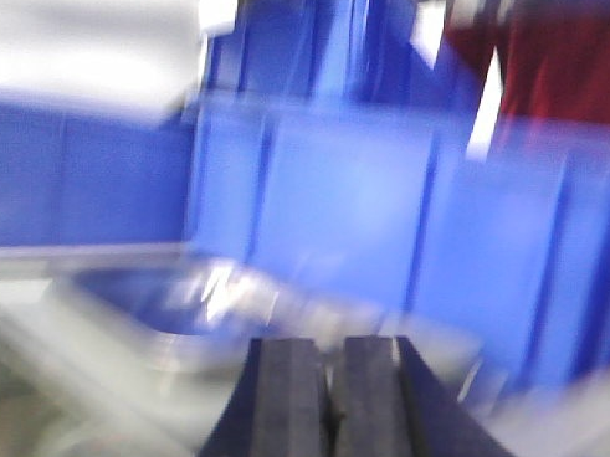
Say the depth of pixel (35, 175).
65.4cm
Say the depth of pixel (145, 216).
74.3cm
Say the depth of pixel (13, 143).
63.3cm
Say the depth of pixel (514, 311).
48.0cm
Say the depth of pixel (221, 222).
71.5cm
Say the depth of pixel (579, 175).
45.0cm
